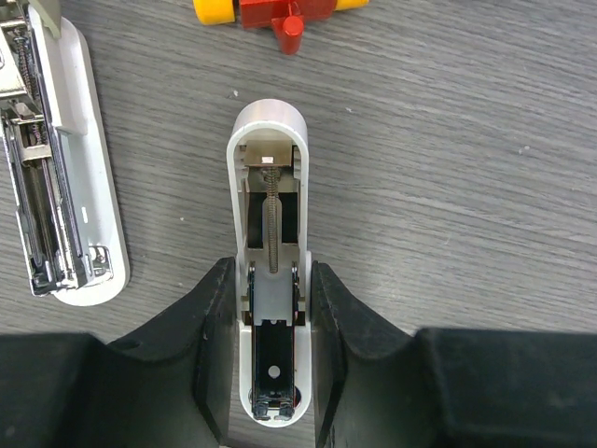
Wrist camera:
**what depth is the spot at (8, 105) at
(Unit: millimeters) No need to be exact. Answer in JSON.**
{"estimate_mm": 120}

**Where along the depth axis is the spot at (103, 40), counting from the camera, in millimeters? No need to be exact. Answer in JSON.**
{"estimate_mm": 149}

**Range to the white stapler at pixel (268, 177), in millimeters? No need to be exact. Answer in JSON.**
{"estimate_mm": 118}

**Distance from camera: which is greater, the spot at (483, 146) or the spot at (35, 225)? Answer in JSON.**
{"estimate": "spot at (483, 146)"}

**Estimate the distance from the camera to the spot at (550, 134). (Unit: millimeters) No need to be exact. Answer in JSON.**
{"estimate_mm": 167}

**Distance from camera to the spot at (403, 142): does it exceed 80mm? Answer in JSON.**
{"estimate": true}

